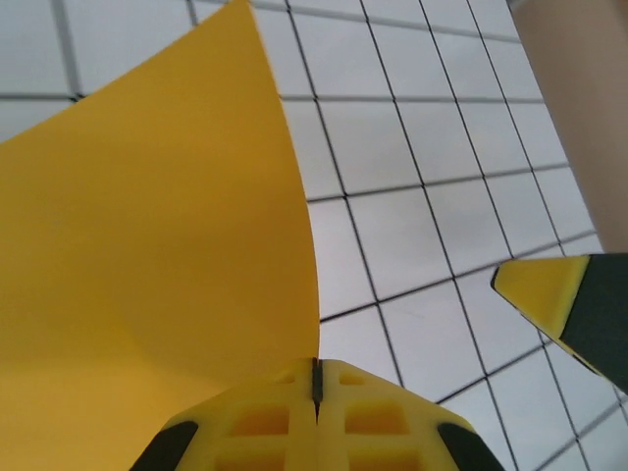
In this picture, how far from the camera is the surface at (x=505, y=110)? A rough figure will do. Don't use digits. Answer: Twenty inches
Can you tell me which is farther away, the surface at (x=589, y=73) or the surface at (x=373, y=190)? Answer: The surface at (x=589, y=73)
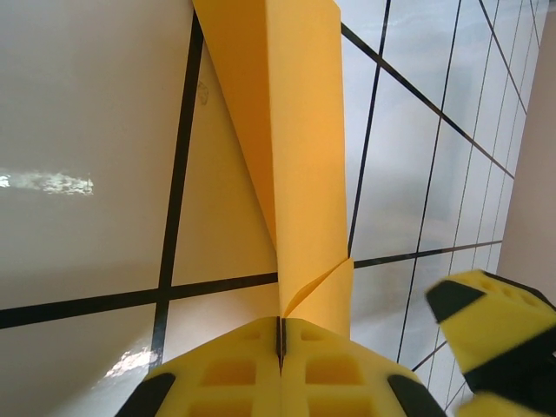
In this picture, how far from the camera is the surface at (x=395, y=118)? A rough figure will do. Don't use digits. Answer: Seven inches
Can you tell me which is farther away, the surface at (x=467, y=76) or the surface at (x=313, y=184)? Answer: The surface at (x=467, y=76)
